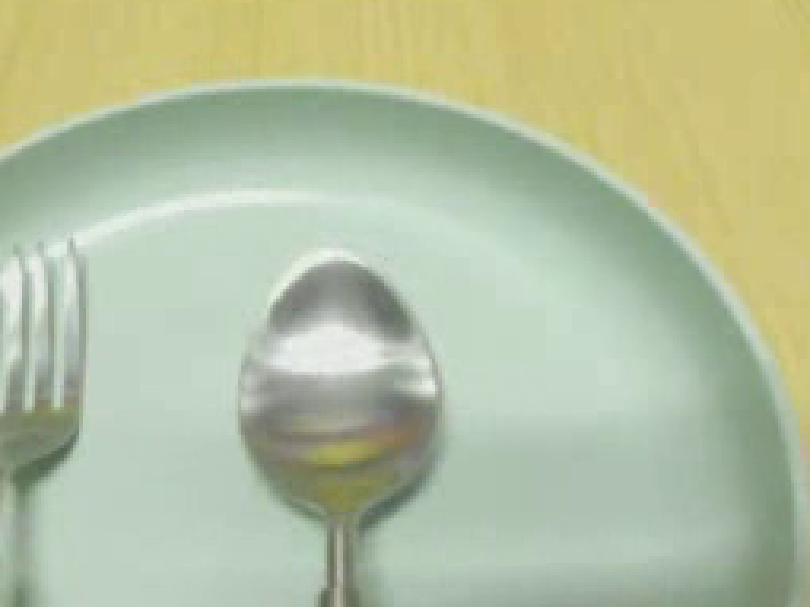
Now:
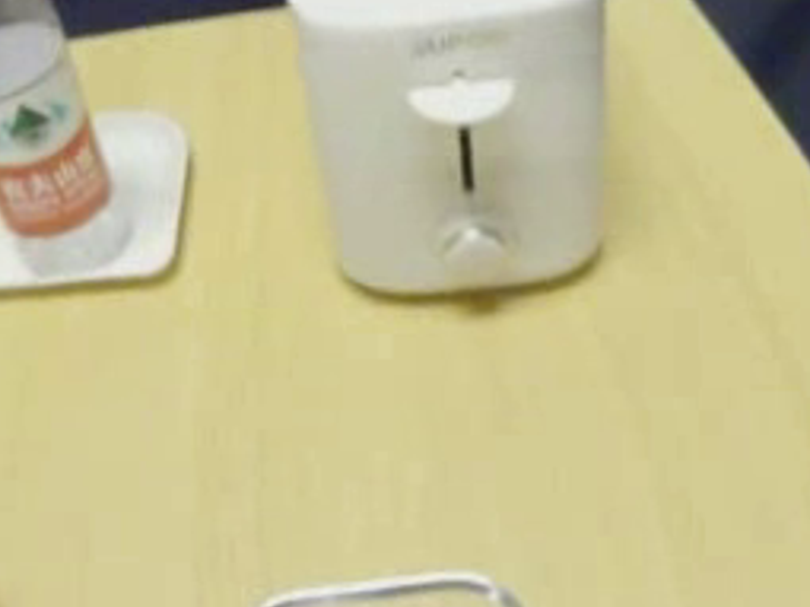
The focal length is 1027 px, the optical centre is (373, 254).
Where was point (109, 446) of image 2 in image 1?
[665, 29]
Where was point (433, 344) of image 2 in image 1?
out of view
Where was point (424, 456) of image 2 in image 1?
out of view
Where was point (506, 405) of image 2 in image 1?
out of view
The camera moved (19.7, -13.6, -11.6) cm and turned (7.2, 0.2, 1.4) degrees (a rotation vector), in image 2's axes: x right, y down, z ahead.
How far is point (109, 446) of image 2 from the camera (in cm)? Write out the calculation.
In image 1: (665, 29)
Lens distortion: too large to triangulate
Depth: about 41.8 cm
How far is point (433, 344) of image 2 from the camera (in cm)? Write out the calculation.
In image 1: out of view, so can't triangulate
Depth: about 44.1 cm
